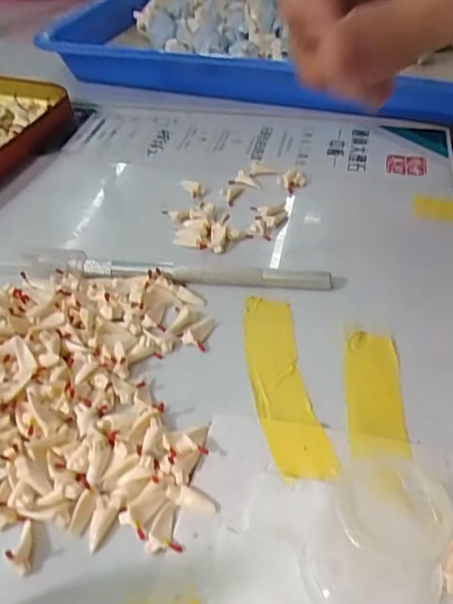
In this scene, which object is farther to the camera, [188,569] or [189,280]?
[189,280]

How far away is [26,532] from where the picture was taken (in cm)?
15.2

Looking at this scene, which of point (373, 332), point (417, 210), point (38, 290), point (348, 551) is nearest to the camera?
point (348, 551)

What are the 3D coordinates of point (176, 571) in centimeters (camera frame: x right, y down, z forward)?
(-1.4, 7.6, 13.9)

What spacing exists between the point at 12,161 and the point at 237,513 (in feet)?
0.843

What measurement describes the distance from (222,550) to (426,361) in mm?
108

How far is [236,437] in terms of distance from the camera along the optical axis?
0.564 ft

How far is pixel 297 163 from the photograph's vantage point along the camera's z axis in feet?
1.032

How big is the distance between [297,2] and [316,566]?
0.174 m

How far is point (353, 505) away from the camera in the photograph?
142 mm

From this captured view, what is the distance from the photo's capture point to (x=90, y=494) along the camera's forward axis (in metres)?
0.155

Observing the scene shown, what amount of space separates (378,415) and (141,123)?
0.267m

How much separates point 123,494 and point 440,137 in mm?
291

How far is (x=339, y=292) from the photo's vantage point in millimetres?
229

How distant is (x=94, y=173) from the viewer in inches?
12.94

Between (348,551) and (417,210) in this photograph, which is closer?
(348,551)

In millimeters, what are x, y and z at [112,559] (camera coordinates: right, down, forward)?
(-34, 75, 145)

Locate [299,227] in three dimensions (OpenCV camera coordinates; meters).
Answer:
(0.037, -0.036, 0.270)

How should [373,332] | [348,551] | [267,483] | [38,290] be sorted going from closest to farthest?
[348,551], [267,483], [373,332], [38,290]

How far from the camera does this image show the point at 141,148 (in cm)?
34.3

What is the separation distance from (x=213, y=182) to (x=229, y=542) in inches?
8.38

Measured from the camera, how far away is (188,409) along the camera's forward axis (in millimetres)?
185

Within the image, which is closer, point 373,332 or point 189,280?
point 373,332
